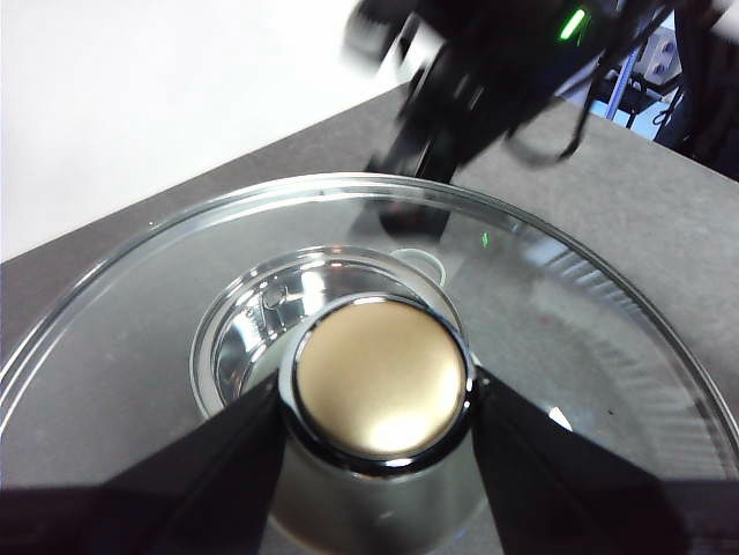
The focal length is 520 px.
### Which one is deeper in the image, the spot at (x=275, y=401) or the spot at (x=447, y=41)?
spot at (x=447, y=41)

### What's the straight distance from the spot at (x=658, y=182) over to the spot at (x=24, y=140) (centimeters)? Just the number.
90.4

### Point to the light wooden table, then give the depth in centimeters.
not in view

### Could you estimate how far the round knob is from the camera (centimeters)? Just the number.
10.8

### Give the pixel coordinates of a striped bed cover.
not found

